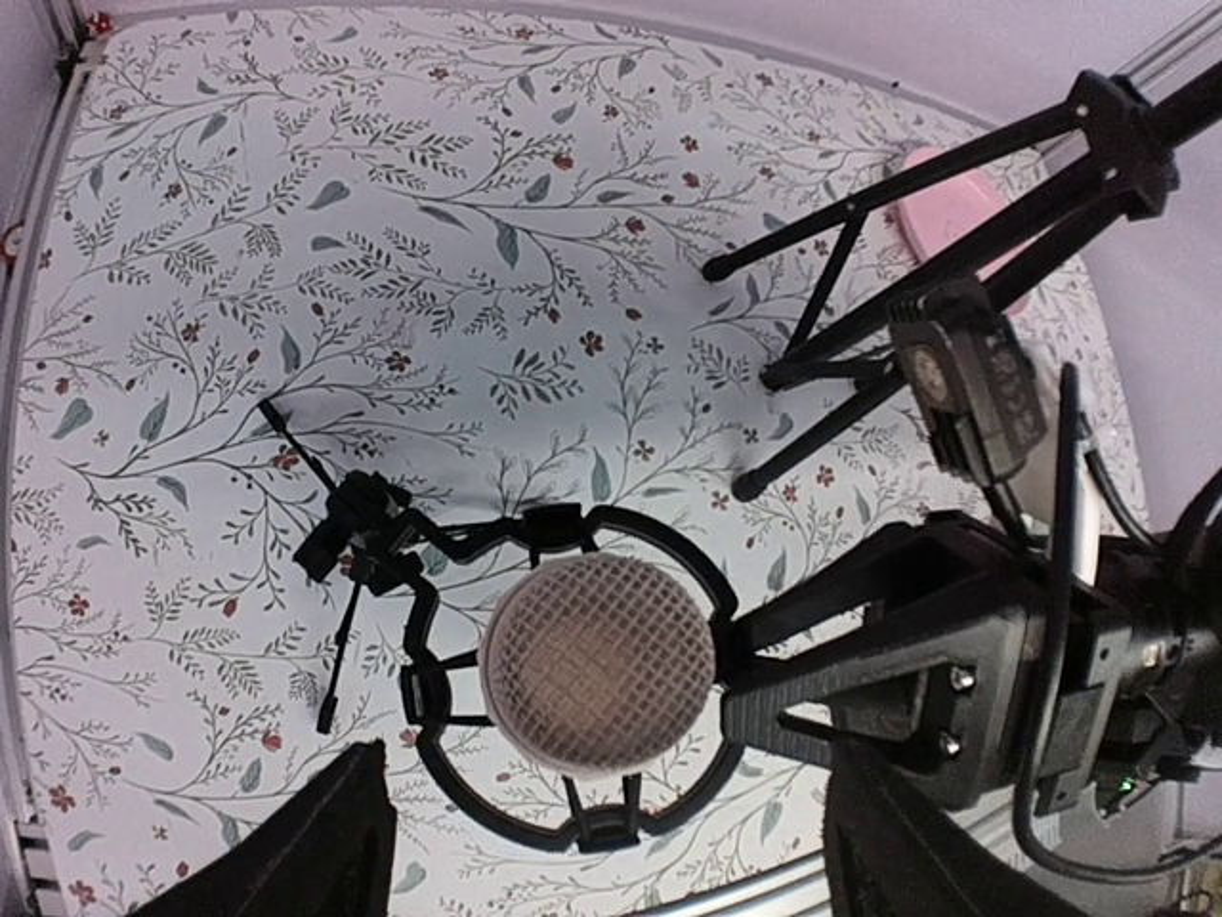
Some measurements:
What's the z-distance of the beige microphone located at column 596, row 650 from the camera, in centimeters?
13.0 cm.

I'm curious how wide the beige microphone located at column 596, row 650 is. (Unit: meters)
0.048 m.

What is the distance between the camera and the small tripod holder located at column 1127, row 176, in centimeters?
17.3 cm.

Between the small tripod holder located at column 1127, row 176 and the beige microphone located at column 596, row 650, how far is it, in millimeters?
246 mm.

